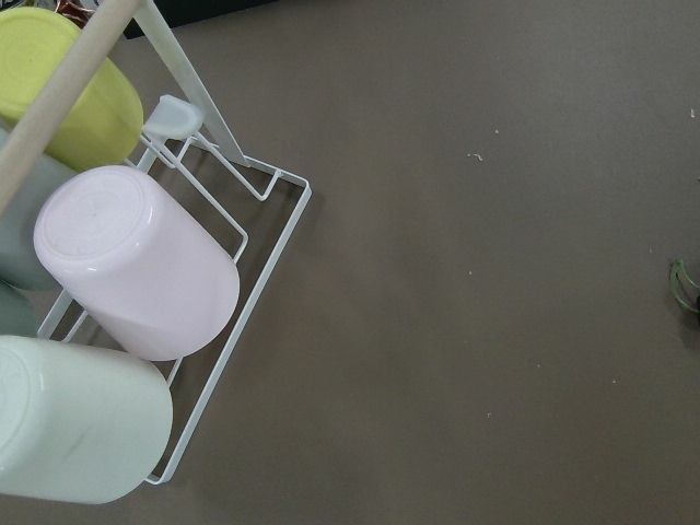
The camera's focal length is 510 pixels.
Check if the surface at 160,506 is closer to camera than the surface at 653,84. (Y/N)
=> Y.
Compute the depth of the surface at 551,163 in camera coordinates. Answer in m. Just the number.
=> 0.379
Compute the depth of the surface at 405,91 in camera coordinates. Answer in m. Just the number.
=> 0.407
